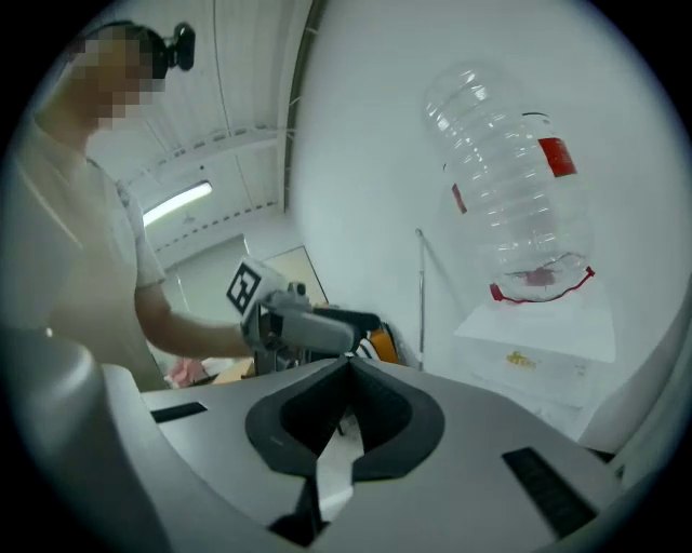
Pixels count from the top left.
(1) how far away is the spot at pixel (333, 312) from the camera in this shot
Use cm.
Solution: 24.2 centimetres
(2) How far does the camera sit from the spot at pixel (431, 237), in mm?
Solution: 607 millimetres
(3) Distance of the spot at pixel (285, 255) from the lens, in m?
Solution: 3.082 metres
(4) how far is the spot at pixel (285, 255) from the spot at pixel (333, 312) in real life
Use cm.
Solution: 312.6 centimetres
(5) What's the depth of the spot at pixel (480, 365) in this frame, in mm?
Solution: 255 millimetres
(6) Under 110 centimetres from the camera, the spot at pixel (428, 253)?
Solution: yep
